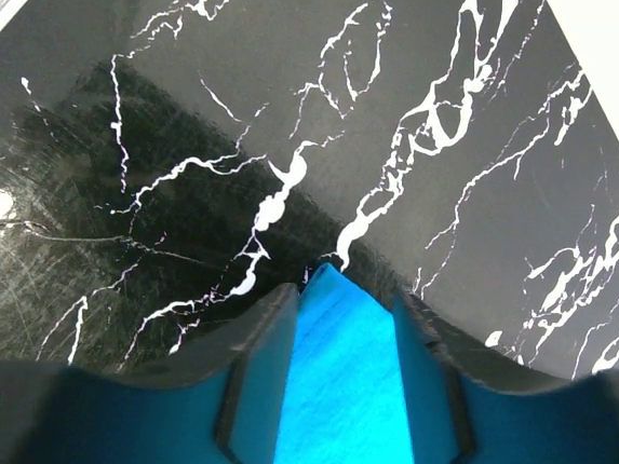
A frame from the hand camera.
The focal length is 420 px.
Compute the depth of the blue cloth at [344, 438] in camera coordinates. Measure in cm. Leave out the unit.
18.0
